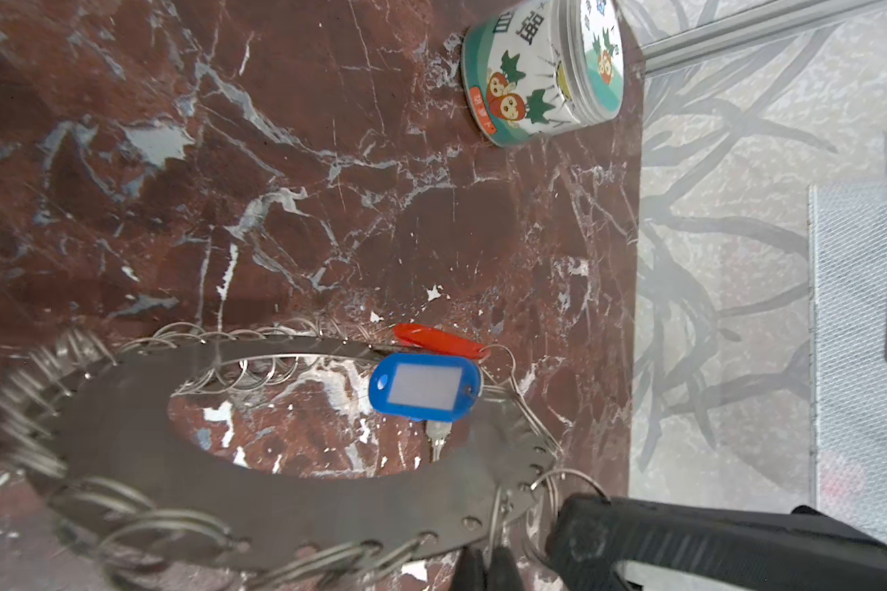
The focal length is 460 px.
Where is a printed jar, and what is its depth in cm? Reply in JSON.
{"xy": [543, 54], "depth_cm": 28.0}
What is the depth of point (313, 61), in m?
0.222
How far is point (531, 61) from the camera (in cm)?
28.5
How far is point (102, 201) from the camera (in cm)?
15.6
